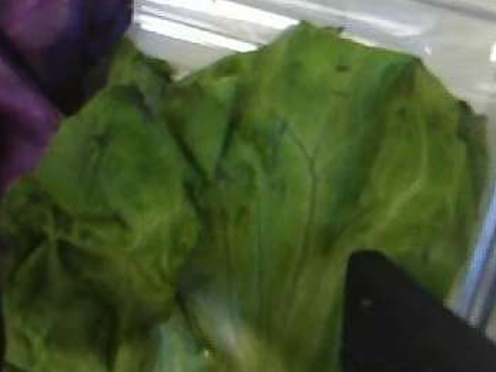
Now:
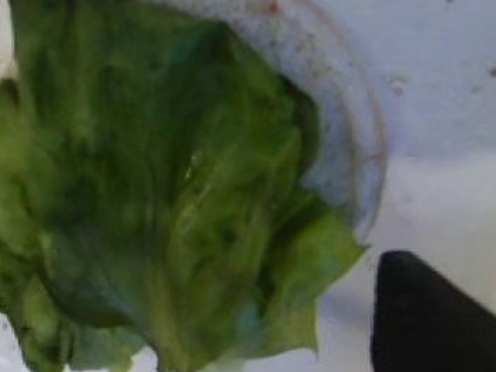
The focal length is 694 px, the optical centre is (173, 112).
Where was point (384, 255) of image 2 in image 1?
on the gripper
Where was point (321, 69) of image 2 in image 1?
out of view
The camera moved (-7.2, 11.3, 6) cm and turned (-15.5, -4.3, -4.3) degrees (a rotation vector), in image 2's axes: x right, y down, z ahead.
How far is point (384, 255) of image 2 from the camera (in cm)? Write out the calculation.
Match in image 1: it moves with the camera, so can't triangulate
Depth ≈ 12.0 cm
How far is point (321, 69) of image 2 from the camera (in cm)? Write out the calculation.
Match in image 1: out of view, so can't triangulate
Depth ≈ 15.3 cm
